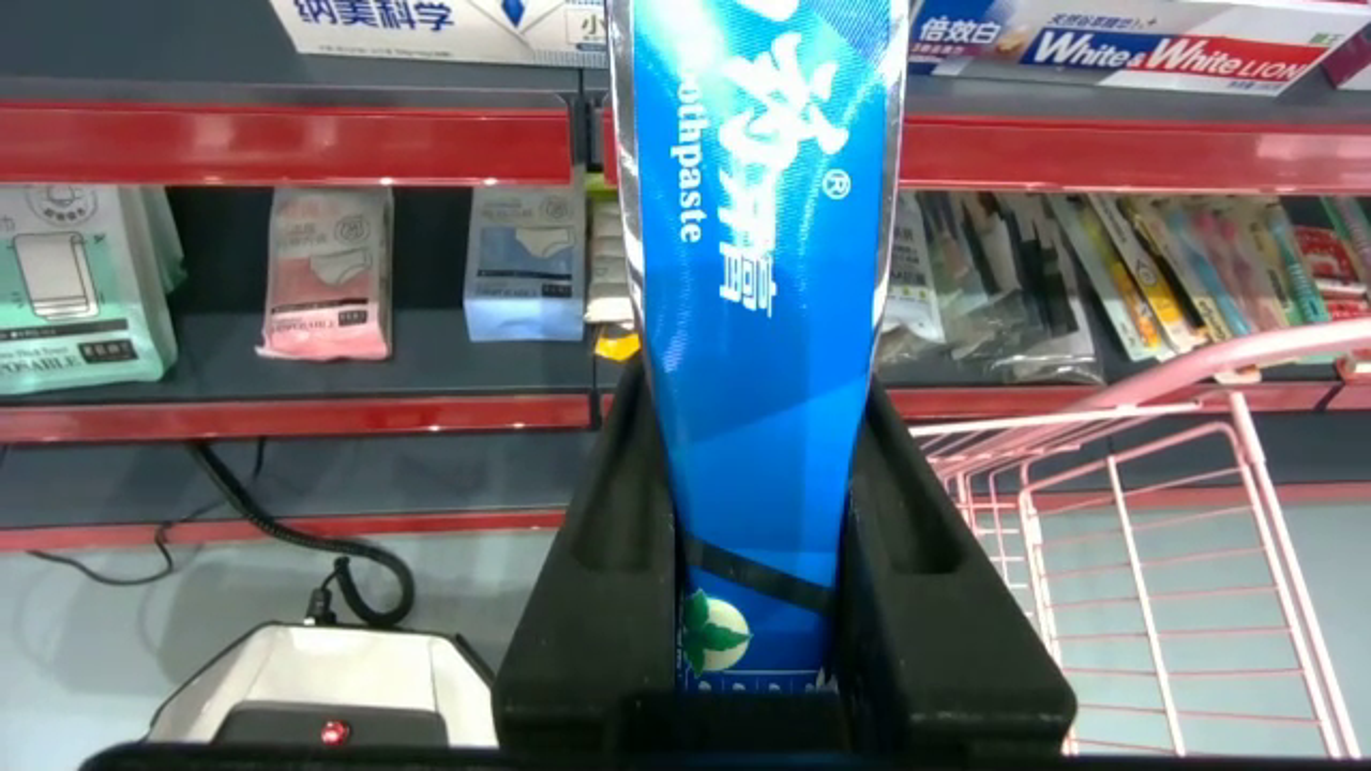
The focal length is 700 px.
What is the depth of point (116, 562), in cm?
107.7
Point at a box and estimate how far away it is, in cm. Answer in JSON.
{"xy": [1222, 46], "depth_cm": 34.9}
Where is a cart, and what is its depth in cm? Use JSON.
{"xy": [1183, 575], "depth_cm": 122.9}
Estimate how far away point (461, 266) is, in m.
0.751
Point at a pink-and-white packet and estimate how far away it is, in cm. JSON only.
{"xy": [326, 322], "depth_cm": 67.9}
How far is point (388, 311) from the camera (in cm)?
70.9
